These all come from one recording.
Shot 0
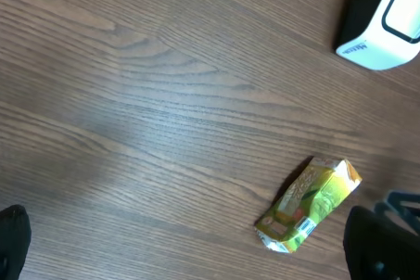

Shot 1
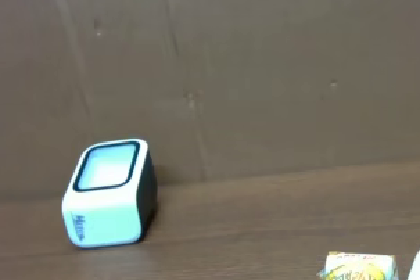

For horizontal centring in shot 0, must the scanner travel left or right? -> left
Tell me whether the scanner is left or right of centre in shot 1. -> left
